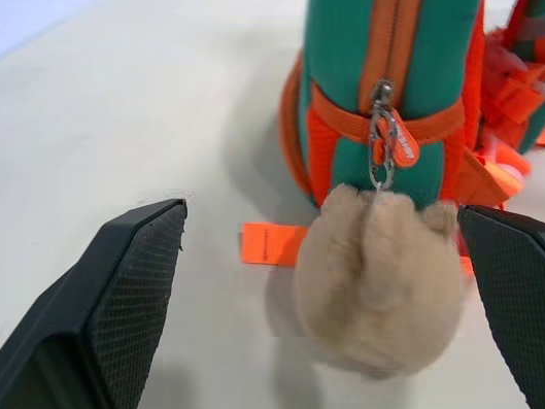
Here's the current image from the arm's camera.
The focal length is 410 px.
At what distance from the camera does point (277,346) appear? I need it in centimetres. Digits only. 20.0
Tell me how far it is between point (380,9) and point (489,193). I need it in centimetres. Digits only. 11.8
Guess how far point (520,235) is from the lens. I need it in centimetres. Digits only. 7.4
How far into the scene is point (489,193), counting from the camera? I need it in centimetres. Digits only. 19.9
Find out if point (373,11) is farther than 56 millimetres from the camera Yes.
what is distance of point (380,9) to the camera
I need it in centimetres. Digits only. 12.8
